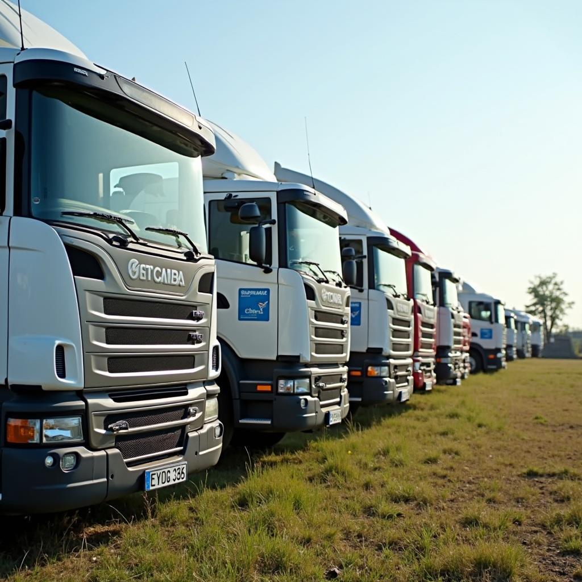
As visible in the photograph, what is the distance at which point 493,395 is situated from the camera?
16.0 metres

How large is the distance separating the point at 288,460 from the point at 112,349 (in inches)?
150

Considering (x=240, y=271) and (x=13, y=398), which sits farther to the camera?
(x=240, y=271)

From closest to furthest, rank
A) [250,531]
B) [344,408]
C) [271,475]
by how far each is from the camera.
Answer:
[250,531]
[271,475]
[344,408]

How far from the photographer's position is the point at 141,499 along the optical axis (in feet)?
18.9

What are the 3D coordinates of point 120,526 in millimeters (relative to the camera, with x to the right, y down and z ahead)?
(-1260, 1734, 5156)

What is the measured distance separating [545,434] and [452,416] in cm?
184

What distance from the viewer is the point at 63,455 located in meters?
4.02

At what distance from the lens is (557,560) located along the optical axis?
15.7 ft

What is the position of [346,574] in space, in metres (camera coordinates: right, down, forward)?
(0.35, 1.77, 4.35)

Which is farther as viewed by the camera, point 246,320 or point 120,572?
point 246,320

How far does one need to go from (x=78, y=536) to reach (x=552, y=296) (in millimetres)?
78892

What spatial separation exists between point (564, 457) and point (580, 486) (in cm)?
174

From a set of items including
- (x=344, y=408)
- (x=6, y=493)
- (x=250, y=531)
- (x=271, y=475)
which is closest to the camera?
(x=6, y=493)

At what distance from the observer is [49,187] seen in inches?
167

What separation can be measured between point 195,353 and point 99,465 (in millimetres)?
1234

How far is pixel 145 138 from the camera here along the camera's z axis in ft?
16.7

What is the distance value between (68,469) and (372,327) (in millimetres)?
6632

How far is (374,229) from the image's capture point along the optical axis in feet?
35.9

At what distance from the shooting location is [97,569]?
14.1ft

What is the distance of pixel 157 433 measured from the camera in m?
4.75

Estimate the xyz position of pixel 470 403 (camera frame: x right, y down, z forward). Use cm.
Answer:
(339, 213, 1317)

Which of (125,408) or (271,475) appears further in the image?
(271,475)
